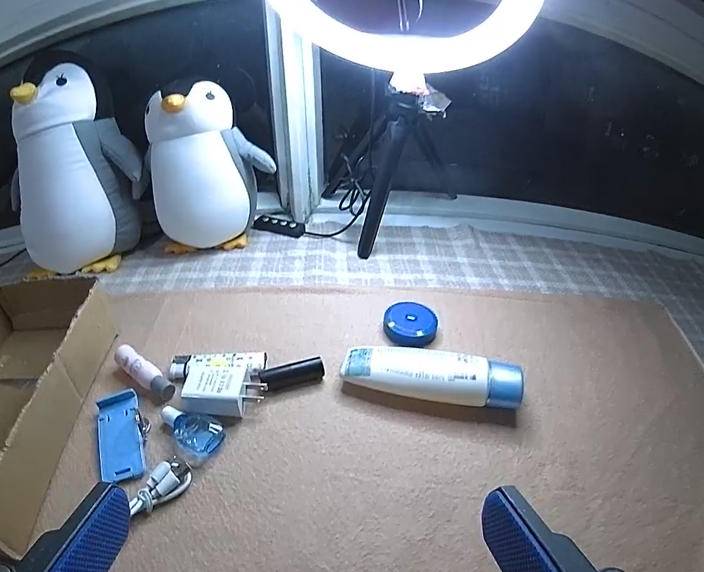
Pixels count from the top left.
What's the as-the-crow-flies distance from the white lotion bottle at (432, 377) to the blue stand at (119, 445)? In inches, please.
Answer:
~9.5 in
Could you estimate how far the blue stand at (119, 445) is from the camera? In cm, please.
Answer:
It's roughly 26.0 cm from the lens.
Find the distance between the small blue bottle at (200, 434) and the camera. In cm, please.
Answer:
Maybe 26.8 cm.
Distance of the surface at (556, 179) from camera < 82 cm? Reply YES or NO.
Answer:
YES
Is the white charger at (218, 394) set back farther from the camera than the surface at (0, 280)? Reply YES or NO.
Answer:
NO
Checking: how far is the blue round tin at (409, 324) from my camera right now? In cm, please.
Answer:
Approximately 36.9 cm.
